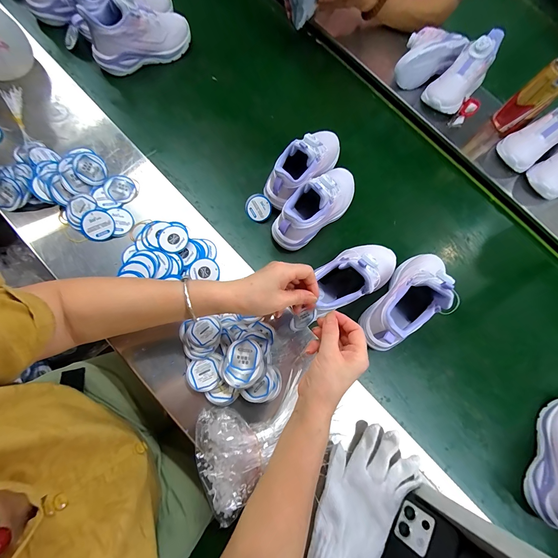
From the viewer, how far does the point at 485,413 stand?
49.5cm

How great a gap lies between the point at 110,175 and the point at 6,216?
0.534 feet

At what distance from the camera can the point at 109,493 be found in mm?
285

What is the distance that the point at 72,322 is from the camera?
1.035ft

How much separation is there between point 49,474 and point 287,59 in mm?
861

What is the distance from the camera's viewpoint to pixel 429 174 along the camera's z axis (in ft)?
2.094

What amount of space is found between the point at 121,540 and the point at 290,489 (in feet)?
0.521

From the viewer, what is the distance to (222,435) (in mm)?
363

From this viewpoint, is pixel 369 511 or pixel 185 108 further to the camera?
pixel 185 108

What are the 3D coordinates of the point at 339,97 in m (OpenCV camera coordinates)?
(0.144, -0.432, 0.655)

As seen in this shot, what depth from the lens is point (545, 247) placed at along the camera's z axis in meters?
0.636

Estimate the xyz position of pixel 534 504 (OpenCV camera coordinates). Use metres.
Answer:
(0.413, 0.365, 0.445)

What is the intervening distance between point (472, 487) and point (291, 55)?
96.0 cm

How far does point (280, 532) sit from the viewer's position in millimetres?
275

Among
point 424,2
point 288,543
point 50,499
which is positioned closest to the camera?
point 50,499

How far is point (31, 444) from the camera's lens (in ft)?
0.750

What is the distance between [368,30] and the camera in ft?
2.287

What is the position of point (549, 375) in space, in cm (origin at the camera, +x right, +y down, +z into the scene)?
(53.5, 19.1, 54.4)

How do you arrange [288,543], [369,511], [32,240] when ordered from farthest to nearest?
[32,240]
[369,511]
[288,543]

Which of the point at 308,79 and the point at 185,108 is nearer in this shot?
the point at 185,108

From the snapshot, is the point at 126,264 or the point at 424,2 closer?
the point at 126,264

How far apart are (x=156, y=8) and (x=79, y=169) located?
387mm

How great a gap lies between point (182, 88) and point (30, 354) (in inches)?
23.28
